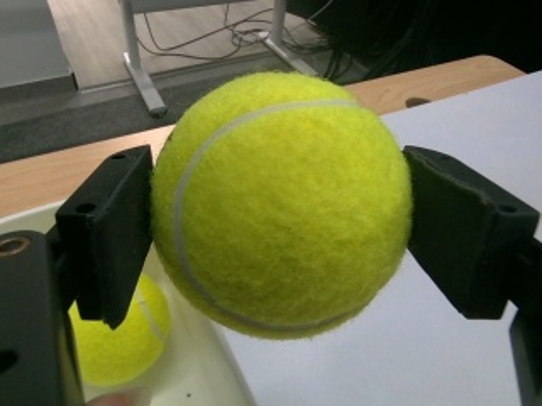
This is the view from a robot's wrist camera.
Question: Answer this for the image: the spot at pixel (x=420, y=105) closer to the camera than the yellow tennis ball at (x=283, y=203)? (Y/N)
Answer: N

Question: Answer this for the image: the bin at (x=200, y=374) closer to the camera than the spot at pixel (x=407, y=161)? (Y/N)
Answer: N

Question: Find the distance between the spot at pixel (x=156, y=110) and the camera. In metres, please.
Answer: About 1.532 m.

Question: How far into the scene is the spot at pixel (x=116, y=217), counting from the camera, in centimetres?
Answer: Its depth is about 7.9 cm.

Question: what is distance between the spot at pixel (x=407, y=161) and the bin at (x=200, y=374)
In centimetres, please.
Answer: About 19.3 cm.

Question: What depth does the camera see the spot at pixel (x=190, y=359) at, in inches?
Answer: Approximately 9.3 in.

